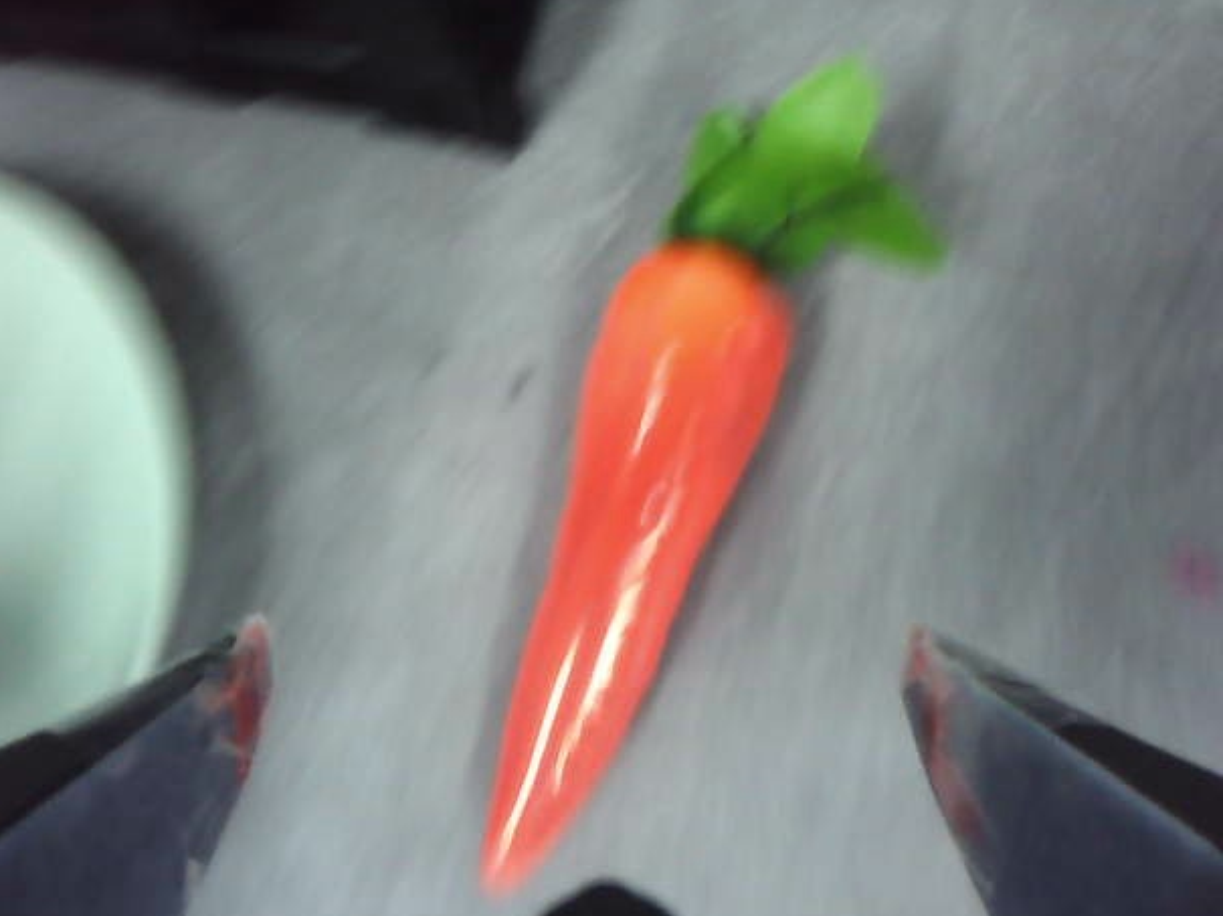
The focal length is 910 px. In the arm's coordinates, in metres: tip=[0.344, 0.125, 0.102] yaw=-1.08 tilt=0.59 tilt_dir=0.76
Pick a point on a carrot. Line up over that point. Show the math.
Carrot: pixel (649, 520)
Going straight down, the gripper lands at: (643, 652)
Error right in the picture ≈ 0.003 m
Error up in the picture ≈ 0.028 m
Picture right, in the arm's axes = (cos(yaw), sin(yaw)) = (cos(-1.08), sin(-1.08)) = (0.471, -0.882)
Picture up, in the arm's axes = (-sin(yaw), cos(yaw)) = (0.882, 0.471)
Move = error right * picture right + error up * picture up = 0.003 * (0.471, -0.882) + 0.028 * (0.882, 0.471) = (0.026, 0.011) m
Target = tip + move = (0.344, 0.125) + (0.026, 0.011) = (0.370, 0.136) m
Distance to move = sqrt(0.026^2 + 0.011^2) = 0.028 m
Lined up to begin with (within 0.02 m)? 0.028 >= 0.02, so no
